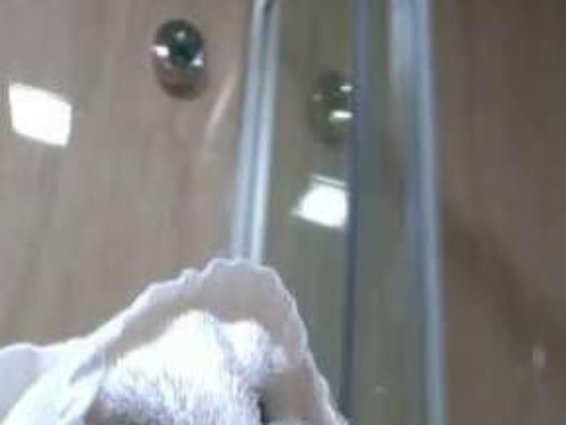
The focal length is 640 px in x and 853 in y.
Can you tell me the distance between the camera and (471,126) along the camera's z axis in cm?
115.9

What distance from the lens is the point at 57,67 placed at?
947 millimetres

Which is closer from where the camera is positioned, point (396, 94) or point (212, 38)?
point (396, 94)

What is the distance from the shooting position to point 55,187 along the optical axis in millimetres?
881

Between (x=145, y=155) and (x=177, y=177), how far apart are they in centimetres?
5.4

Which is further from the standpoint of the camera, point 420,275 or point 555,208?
point 555,208

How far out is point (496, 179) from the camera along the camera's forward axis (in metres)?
1.13

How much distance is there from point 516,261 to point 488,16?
0.38 m

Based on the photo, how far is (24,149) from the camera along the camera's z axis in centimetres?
88.6

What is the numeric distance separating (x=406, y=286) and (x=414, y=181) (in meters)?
0.07

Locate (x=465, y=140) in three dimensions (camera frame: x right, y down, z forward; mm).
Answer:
(304, -94, 1144)

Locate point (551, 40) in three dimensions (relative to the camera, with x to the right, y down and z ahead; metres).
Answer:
(0.496, -0.244, 1.282)

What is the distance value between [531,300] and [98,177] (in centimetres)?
68.7

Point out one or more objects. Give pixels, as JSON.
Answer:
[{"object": "towel", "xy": [183, 380]}]

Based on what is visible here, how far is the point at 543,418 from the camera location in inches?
39.34

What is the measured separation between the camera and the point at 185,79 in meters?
1.00

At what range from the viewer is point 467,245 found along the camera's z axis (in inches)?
42.10

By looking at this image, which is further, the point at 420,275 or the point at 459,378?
the point at 459,378
